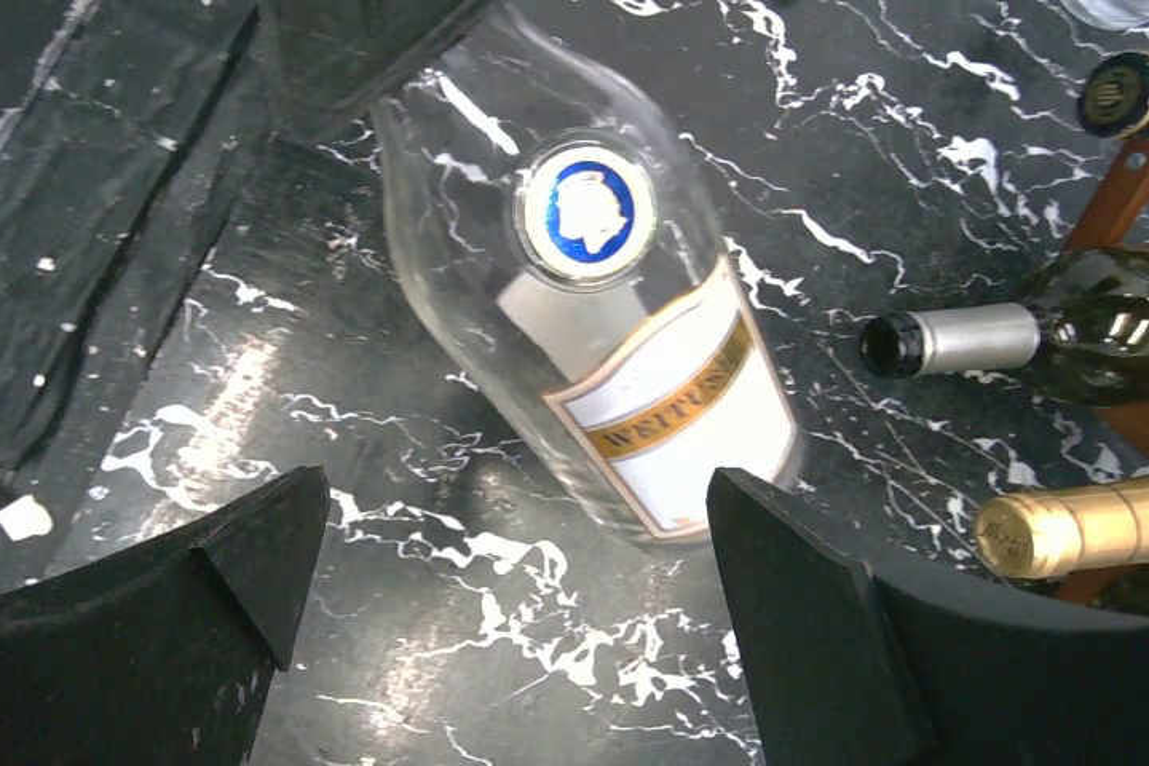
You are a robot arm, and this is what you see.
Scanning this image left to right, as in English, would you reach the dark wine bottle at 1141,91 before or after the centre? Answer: after
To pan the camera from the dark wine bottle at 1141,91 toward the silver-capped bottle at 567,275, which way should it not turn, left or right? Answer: right
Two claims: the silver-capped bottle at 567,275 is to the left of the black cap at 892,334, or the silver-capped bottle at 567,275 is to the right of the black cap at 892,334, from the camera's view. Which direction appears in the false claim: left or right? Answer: right
